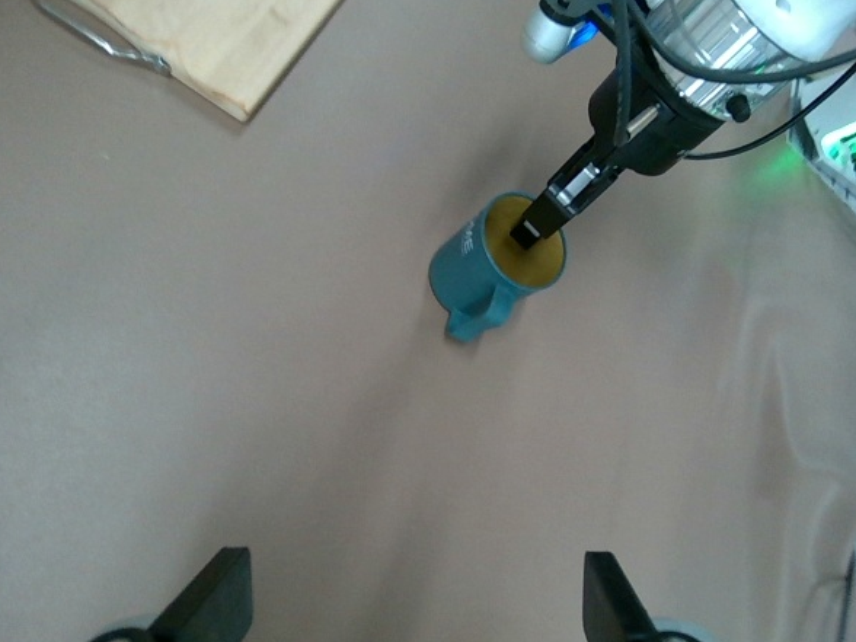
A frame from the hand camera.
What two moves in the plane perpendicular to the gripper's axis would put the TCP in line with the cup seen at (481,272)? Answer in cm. In the gripper's frame, pointing the fingers straight at the cup seen at (481,272) calls for a shift of 3.0 cm to the right and 9.6 cm up.
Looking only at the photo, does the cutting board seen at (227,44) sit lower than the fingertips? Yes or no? No.
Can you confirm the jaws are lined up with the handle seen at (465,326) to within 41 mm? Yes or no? No.
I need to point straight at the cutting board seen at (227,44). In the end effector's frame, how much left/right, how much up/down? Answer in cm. The in-plane displacement from the gripper axis to the cutting board seen at (227,44) amounts to 16.9 cm to the left and 27.7 cm up.
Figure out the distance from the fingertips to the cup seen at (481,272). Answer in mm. The fingertips are 295 mm from the cup seen at (481,272).
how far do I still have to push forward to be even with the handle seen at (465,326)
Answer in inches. 12.1 in.
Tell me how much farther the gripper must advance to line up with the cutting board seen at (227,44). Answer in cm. About 30.3 cm along the axis.
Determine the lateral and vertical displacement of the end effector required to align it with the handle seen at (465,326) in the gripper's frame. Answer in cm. To line the gripper up with the handle seen at (465,326) in its own frame, it should move 1.9 cm to the right and 5.3 cm up.
